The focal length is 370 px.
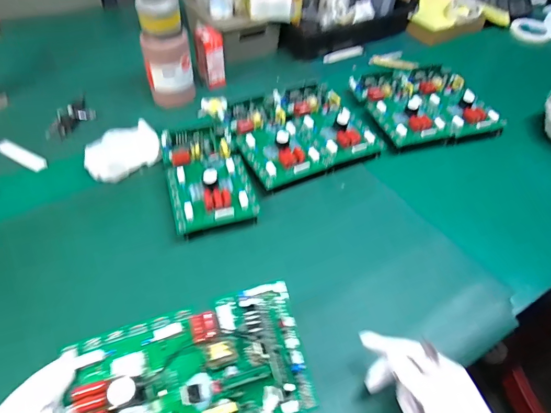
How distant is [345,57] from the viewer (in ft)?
2.969

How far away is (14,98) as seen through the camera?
0.747 m

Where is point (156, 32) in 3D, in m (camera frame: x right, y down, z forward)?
(-0.214, -0.312, 0.664)

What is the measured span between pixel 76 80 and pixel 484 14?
1060mm

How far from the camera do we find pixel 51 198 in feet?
1.931

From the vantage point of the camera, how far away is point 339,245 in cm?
56.9

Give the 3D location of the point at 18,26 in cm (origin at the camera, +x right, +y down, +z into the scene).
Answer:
(-67.0, -46.7, 96.2)

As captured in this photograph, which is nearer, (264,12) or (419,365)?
(419,365)

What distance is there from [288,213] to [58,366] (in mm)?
365

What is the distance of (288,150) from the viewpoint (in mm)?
618

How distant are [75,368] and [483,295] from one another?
0.516m

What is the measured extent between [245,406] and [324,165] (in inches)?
15.65

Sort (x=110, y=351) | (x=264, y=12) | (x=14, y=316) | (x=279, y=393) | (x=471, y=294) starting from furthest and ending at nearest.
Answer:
(x=264, y=12), (x=471, y=294), (x=14, y=316), (x=110, y=351), (x=279, y=393)

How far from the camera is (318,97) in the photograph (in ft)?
2.354

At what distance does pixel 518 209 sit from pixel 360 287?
0.440 metres

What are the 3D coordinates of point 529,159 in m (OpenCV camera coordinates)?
(0.508, -0.094, 0.740)

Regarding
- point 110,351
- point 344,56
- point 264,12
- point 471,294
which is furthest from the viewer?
point 344,56

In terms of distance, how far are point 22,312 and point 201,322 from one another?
275 millimetres

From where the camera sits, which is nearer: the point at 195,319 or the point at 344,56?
the point at 195,319

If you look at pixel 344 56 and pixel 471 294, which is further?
pixel 344 56

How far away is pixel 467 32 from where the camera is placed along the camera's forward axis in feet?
3.342

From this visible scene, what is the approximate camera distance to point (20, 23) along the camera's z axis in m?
0.976

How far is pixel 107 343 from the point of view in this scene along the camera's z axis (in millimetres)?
365
